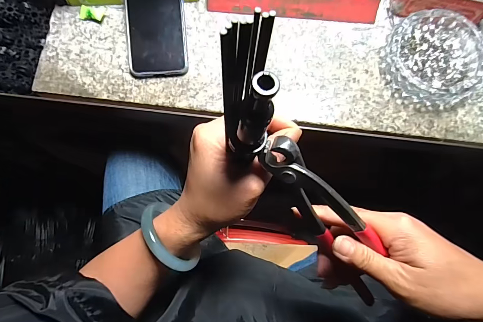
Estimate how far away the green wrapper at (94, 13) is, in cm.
39.8
